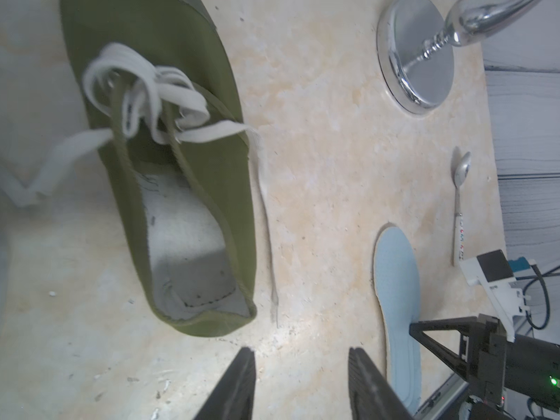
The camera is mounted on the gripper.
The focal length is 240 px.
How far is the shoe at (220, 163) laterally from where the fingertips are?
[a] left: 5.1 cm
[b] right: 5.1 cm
[a] left: 5.1 cm

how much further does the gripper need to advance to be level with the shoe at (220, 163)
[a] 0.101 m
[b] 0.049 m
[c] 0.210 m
[a] 0.101 m

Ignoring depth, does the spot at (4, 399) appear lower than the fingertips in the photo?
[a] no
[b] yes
[b] yes

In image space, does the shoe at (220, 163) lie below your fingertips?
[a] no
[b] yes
[a] no

